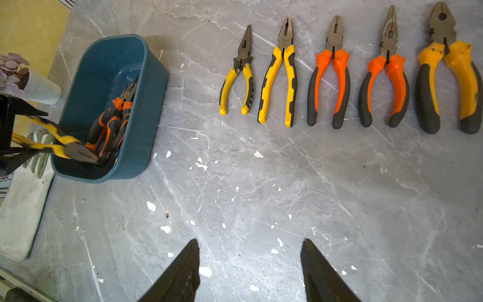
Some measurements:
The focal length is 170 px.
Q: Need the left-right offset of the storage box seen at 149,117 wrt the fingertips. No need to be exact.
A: Something like 0.17 m to the left.
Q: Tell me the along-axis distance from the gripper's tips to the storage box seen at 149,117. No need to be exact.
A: That'd be 0.23 m.
